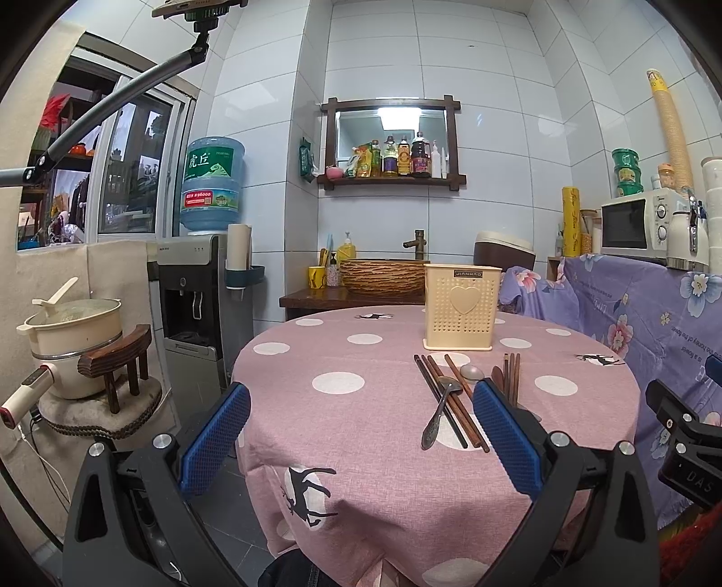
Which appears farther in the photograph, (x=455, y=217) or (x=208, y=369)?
(x=455, y=217)

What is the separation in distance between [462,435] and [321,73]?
1837 mm

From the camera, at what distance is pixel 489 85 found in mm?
1121

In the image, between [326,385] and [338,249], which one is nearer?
[326,385]

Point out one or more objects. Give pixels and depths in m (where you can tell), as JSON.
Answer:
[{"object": "round pink polka-dot table", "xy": [361, 434], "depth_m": 0.253}, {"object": "metal spoon", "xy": [440, 409], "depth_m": 0.281}, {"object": "stool", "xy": [101, 412]}, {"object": "cream perforated utensil holder", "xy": [461, 307], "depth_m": 0.472}, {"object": "water dispenser", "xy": [199, 289]}]

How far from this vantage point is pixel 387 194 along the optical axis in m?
1.368

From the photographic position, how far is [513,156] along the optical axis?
119.7 centimetres

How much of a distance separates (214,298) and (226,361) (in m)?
0.256

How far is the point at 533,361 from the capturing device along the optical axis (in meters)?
0.410

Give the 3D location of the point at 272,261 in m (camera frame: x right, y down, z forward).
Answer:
(-0.373, -0.175, 1.113)

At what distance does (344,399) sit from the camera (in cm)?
32.5

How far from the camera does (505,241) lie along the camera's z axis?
110.0 centimetres

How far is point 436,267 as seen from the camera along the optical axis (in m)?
0.464

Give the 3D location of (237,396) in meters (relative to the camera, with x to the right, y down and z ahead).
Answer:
(-0.049, 0.037, 0.098)

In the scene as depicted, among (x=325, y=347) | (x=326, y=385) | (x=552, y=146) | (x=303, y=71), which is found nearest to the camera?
(x=326, y=385)

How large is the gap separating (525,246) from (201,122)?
1.712 m

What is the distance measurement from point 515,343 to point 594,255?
2.501ft

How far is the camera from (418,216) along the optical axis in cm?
136.2
